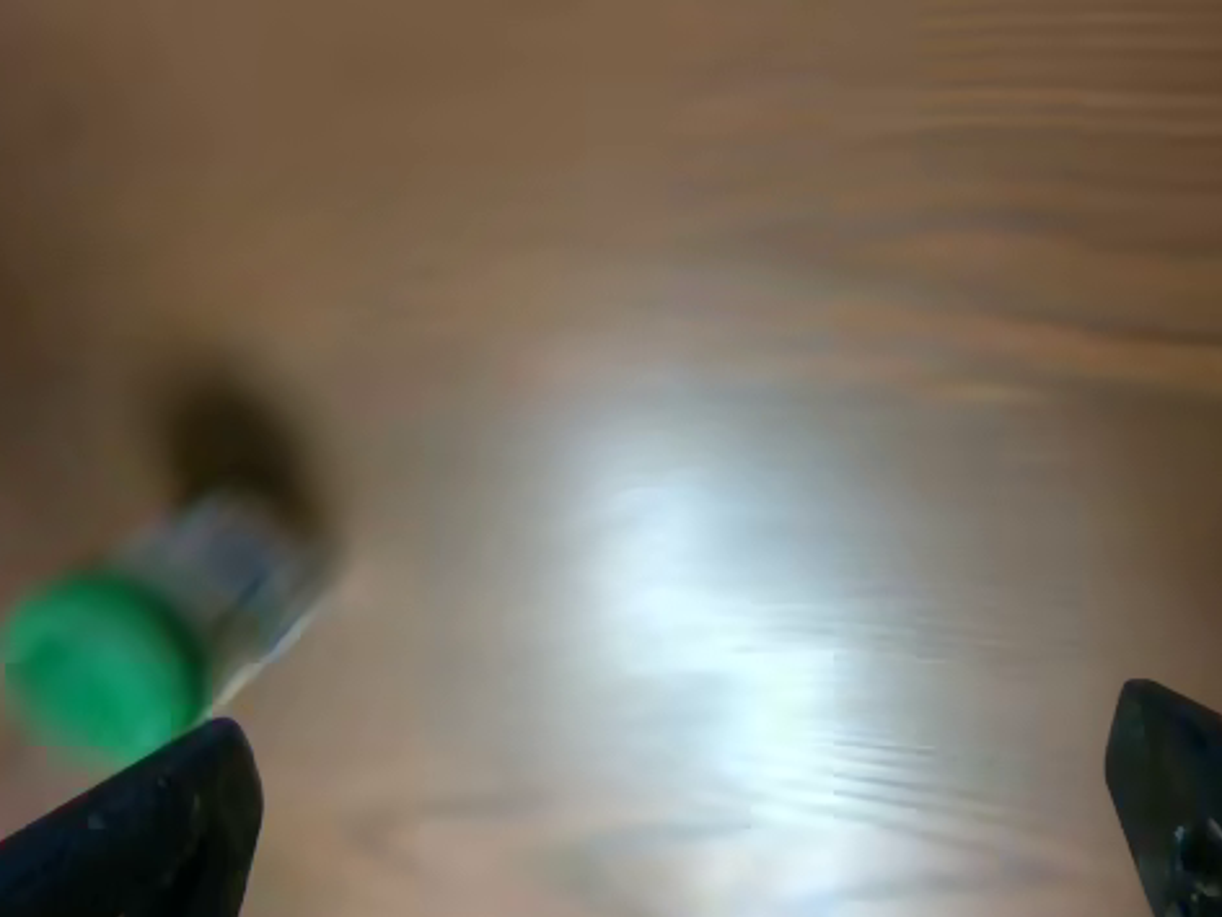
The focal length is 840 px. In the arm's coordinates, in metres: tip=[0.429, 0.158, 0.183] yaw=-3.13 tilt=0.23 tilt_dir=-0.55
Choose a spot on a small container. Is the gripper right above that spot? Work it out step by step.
Small container: pixel (130, 646)
Where the gripper would land: (778, 395)
Error right in the picture ≈ -0.196 m
Error up in the picture ≈ -0.075 m
Picture right, in the arm's axes = (cos(yaw), sin(yaw)) = (cos(-3.13), sin(-3.13)) = (-1.000, -0.012)
Picture up, in the arm's axes = (-sin(yaw), cos(yaw)) = (0.012, -1.000)
Move = error right · picture right + error up · picture up = -0.196 · (-1.000, -0.012) + (-0.075) · (0.012, -1.000) = (0.195, 0.077) m
Target = tip + move = (0.429, 0.158) + (0.195, 0.077) = (0.624, 0.235) m
Length of the move = √(0.195² + 0.077²) = 0.210 m
Lined up (within 0.02 m)? 0.210 ≥ 0.02, so no
